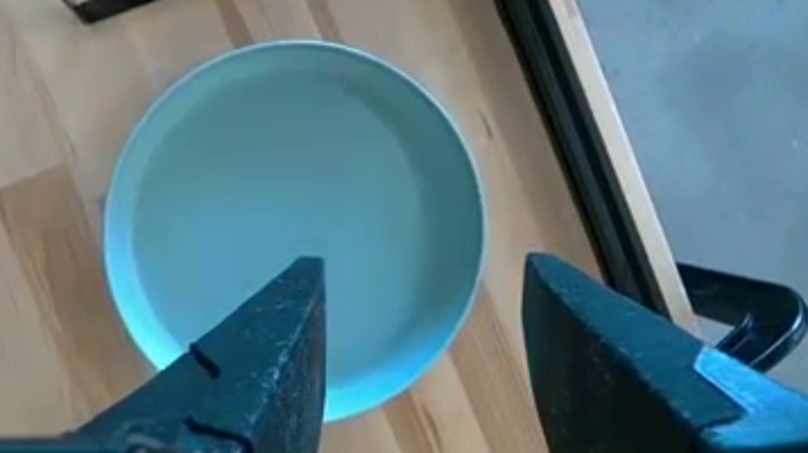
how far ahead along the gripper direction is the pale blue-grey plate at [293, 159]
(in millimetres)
260 mm
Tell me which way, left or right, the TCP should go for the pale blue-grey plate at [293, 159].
left
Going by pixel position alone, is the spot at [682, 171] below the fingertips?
no
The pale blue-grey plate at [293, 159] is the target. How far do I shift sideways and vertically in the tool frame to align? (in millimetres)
left 46 mm; down 76 mm
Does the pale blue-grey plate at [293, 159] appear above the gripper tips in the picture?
yes
